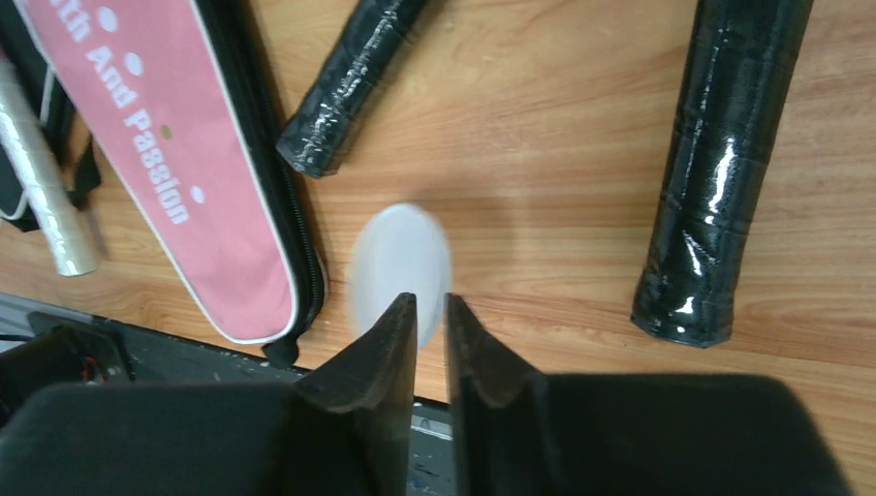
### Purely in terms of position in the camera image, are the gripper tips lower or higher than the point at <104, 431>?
higher

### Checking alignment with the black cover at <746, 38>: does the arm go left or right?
right

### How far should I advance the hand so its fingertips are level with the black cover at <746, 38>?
2.8 cm

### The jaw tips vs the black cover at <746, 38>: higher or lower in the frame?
lower

